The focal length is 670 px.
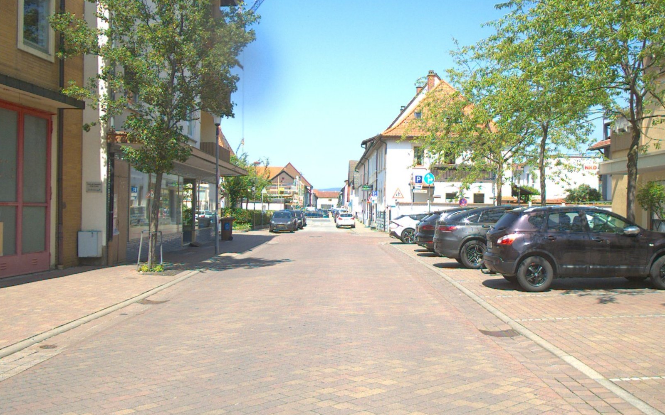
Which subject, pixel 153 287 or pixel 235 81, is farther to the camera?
pixel 235 81

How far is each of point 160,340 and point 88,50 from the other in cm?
942

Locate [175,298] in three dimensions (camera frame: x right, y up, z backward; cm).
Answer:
(-285, -158, -1234)

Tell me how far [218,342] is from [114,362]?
1.29 metres

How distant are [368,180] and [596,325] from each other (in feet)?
203

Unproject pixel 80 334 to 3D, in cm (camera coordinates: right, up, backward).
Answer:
(-326, -157, -887)

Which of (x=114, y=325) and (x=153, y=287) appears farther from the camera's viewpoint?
(x=153, y=287)

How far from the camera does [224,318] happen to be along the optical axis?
9624mm

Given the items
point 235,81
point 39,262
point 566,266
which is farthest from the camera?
point 235,81

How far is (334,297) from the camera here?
38.9 feet

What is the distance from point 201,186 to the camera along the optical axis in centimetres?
2948

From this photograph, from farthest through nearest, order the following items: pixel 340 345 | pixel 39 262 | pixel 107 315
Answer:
pixel 39 262
pixel 107 315
pixel 340 345

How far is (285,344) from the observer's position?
763cm

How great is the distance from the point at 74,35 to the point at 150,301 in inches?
273

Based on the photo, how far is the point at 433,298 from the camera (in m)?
12.1

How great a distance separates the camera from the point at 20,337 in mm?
8211

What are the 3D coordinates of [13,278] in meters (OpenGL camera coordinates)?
(-6.59, -1.40, -14.24)

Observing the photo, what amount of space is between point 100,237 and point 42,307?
670 cm

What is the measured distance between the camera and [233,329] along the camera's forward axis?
8643 millimetres

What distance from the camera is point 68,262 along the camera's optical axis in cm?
1670

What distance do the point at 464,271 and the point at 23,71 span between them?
36.2ft

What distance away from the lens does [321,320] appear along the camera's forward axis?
9.30m

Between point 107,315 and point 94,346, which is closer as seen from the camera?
point 94,346
